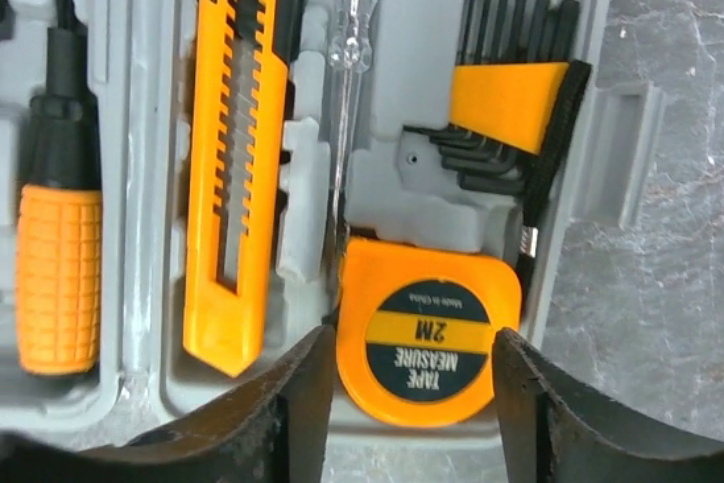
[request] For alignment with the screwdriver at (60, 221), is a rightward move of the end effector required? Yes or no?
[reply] no
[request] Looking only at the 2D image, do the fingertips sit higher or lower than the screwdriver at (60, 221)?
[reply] lower
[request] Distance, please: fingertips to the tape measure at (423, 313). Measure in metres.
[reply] 0.013 m
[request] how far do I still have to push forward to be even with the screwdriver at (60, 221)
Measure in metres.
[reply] 0.020 m
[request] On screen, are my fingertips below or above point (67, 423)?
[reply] above
